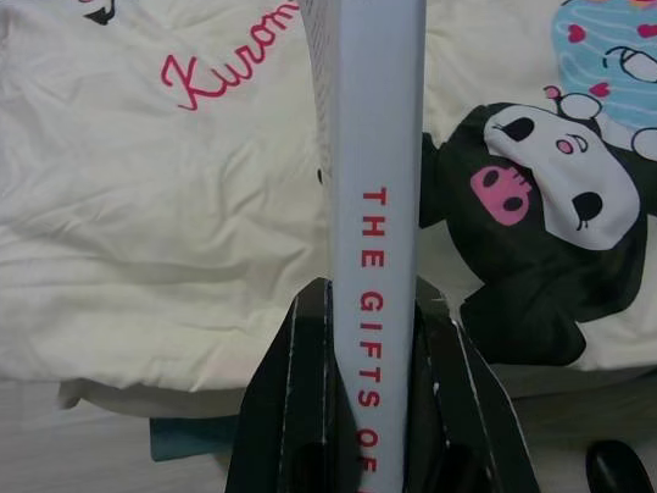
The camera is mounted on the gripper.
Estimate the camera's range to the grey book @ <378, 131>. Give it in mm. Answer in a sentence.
Relative to the camera, the grey book @ <378, 131> sits at a depth of 70 millimetres.
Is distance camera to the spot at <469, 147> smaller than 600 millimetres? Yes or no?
Yes
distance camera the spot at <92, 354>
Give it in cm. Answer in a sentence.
The distance from the camera to the spot at <92, 354> is 31.7 centimetres.
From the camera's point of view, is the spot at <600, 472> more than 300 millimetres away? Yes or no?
Yes
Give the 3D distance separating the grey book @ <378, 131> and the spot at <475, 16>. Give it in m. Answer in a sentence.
The spot at <475, 16> lies at a distance from the grey book @ <378, 131> of about 0.337 metres.
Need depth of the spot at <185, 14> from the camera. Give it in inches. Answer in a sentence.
In camera coordinates, the spot at <185, 14> has a depth of 14.5 inches.
